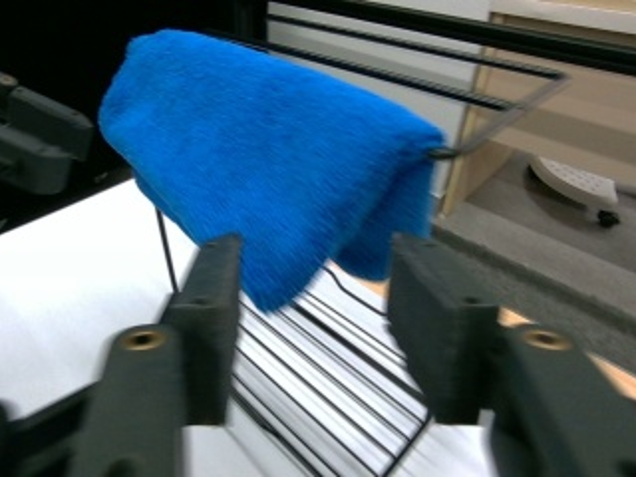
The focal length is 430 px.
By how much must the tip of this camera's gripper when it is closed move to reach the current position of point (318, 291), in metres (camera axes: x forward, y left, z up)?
(0.340, -0.002, -0.048)

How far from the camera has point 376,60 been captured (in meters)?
1.476

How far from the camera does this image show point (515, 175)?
1.843 meters

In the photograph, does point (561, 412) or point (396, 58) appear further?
point (396, 58)

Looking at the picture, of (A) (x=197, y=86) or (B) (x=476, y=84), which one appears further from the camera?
(B) (x=476, y=84)

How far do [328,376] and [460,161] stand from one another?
4.097ft

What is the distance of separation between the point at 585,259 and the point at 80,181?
1.802 metres

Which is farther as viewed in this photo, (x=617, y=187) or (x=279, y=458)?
(x=617, y=187)

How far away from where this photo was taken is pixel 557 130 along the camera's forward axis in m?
1.262

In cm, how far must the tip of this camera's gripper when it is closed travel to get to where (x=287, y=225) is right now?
3.1

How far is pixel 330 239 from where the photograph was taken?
13.8cm

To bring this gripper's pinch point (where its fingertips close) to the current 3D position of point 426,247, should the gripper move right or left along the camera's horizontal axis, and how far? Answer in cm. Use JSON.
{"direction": "right", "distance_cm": 2.4}

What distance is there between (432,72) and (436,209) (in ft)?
1.565

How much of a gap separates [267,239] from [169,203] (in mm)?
54

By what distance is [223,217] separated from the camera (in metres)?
0.152

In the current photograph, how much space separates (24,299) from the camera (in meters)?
0.420

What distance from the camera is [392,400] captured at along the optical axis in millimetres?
363

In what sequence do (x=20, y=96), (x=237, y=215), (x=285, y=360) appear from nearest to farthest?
(x=237, y=215) < (x=20, y=96) < (x=285, y=360)

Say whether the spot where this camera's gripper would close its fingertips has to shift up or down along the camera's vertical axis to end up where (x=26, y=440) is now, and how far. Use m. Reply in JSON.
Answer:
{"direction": "down", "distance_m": 0.021}

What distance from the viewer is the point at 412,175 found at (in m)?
0.140

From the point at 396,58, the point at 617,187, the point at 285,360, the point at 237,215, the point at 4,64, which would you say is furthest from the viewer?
the point at 617,187

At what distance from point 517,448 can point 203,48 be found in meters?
0.173

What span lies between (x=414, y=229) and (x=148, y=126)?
12.0cm

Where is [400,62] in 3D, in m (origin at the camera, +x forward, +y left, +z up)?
(1.423, -0.263, 0.569)

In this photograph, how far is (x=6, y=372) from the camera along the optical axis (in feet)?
1.164

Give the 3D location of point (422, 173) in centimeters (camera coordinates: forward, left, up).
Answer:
(14.0, -3.3, 2.0)

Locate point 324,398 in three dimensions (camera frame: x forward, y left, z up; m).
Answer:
(0.360, -0.005, -0.133)
